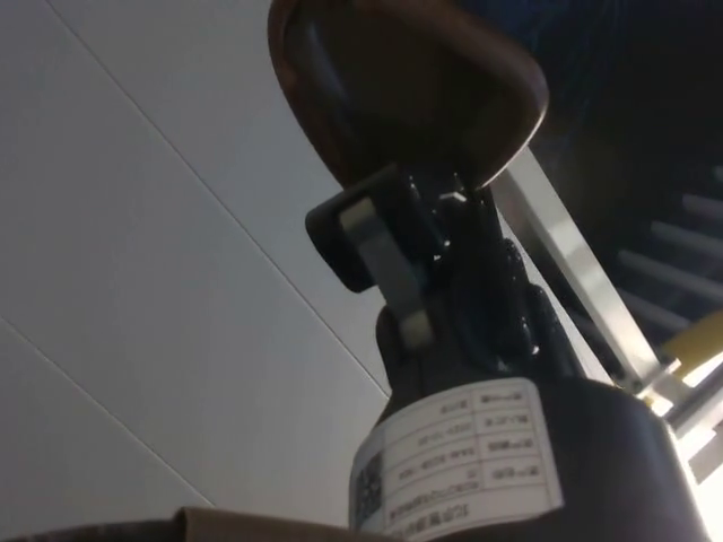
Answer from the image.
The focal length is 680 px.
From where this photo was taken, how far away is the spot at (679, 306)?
Around 7.8 ft.

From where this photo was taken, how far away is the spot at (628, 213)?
Around 8.3 ft.

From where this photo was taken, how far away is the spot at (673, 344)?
Around 6.8 ft.

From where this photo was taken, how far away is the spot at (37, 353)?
Around 4.1 ft.

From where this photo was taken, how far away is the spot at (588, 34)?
Around 7.5 ft.

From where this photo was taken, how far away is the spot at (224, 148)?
Around 4.1 ft.

